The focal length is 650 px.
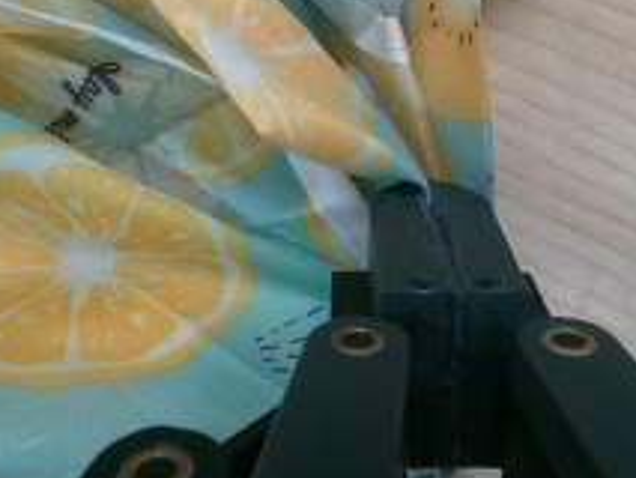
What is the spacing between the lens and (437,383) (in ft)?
0.263

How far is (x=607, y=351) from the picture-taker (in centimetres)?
6.8

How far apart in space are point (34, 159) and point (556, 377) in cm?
8.6

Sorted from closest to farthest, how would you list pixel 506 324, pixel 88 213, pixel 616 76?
pixel 506 324 → pixel 88 213 → pixel 616 76

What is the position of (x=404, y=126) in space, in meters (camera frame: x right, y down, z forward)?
(0.015, -0.020, 0.113)

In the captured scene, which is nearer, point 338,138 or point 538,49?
point 338,138

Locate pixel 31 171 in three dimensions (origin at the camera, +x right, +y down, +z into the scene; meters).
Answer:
(-0.046, -0.011, 0.107)

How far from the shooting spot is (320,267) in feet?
0.367

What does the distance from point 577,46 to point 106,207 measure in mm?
103

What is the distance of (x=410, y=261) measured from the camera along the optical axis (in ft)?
0.278

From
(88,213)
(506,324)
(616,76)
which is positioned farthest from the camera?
(616,76)

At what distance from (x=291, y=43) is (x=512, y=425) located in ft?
0.211

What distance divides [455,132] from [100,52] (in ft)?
0.215

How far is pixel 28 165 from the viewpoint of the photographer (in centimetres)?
10.7

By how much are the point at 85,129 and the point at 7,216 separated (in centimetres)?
2.5

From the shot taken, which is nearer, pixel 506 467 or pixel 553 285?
pixel 506 467

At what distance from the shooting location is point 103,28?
11.7cm

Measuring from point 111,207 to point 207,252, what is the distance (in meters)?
0.017

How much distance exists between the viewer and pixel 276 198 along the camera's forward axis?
117 millimetres

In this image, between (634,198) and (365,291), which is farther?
(634,198)

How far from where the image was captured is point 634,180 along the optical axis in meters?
0.125

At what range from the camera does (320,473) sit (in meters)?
0.054

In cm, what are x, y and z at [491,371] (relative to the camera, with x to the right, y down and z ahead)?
(2.1, 1.6, 7.9)
